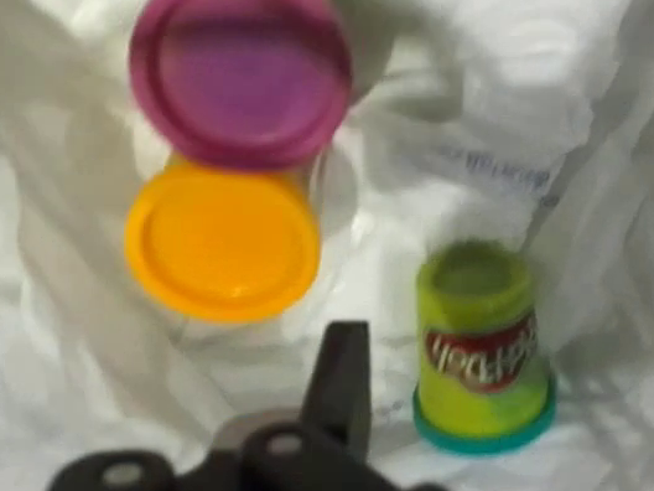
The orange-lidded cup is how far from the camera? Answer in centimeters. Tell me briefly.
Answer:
Seen from the camera, the orange-lidded cup lies at a depth of 24.5 cm.
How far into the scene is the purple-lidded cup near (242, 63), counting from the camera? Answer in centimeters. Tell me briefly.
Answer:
In camera coordinates, the purple-lidded cup near (242, 63) has a depth of 21.4 cm.
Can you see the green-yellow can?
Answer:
yep
